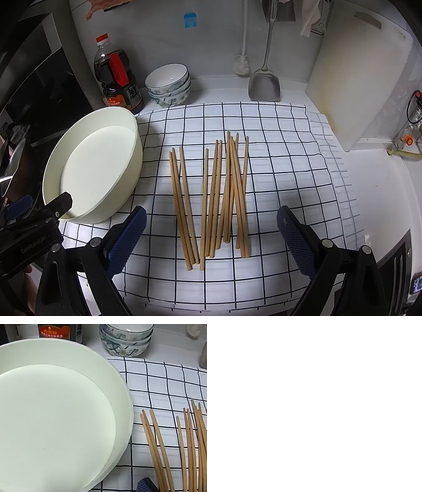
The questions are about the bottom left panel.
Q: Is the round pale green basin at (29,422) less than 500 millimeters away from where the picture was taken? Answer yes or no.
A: yes
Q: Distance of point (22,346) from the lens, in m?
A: 0.319
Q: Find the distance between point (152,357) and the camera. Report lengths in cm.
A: 46.8
